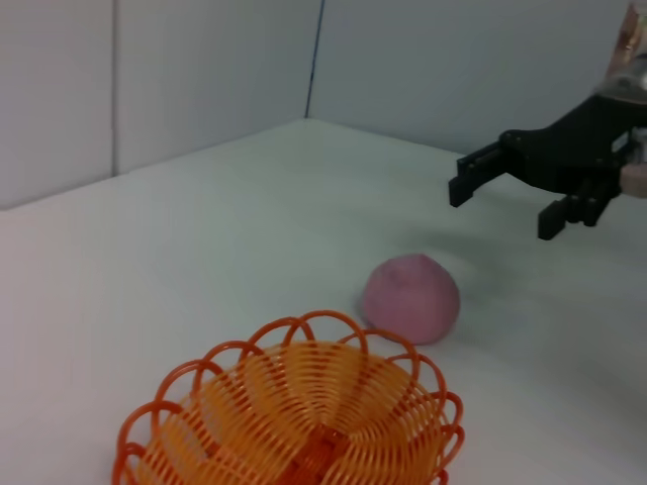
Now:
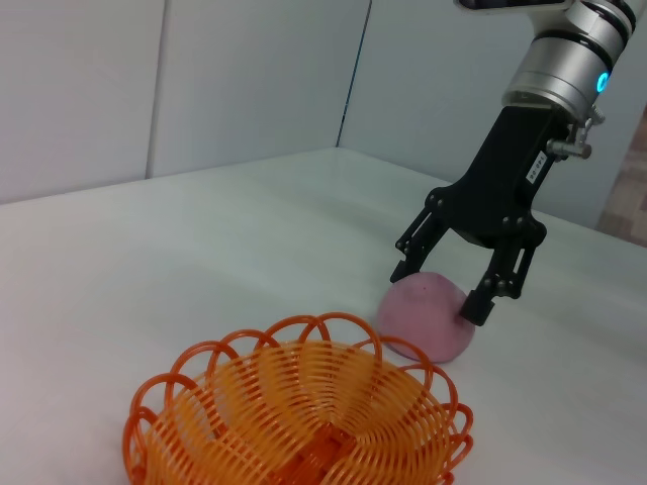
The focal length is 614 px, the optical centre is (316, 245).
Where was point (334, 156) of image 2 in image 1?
[304, 128]
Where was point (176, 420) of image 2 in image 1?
[165, 448]
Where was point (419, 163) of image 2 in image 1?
[390, 126]
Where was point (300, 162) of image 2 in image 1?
[270, 139]
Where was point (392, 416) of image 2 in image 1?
[383, 409]
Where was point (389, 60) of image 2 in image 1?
[350, 23]
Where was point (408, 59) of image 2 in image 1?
[370, 20]
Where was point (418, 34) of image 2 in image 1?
out of view
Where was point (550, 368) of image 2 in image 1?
[536, 334]
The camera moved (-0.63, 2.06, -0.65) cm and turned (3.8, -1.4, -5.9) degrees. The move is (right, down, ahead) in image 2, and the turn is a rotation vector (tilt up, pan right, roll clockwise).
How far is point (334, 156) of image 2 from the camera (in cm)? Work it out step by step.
Same point in image 1: (304, 128)
Lens distortion: small
Without the rotation = (304, 128) rotated by (-3.8, 1.4, 5.9) degrees = (329, 170)
Parallax in y = 170 - 156 = 14 px
Pixels from centre = 170 - 245 = -75 px
Depth = (focal length * move down - pixels from centre * move ahead) / parallax = (614 * 2.06 - (-75) * (-0.65)) / 14 = (1264.84 - 48.75) / 14 = 1216.09 / 14 = 86.9 cm
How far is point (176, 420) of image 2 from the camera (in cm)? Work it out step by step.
Same point in image 1: (165, 448)
Lens distortion: small
Without the rotation = (165, 448) rotated by (-3.8, 1.4, 5.9) degrees = (155, 476)
Parallax in y = 476 - 420 = 56 px
Pixels from centre = 476 - 245 = 231 px
Depth = (focal length * move down - pixels from centre * move ahead) / parallax = (614 * 2.06 - 231 * (-0.65)) / 56 = (1264.84 - (-150.15)) / 56 = 1414.99 / 56 = 25.3 cm
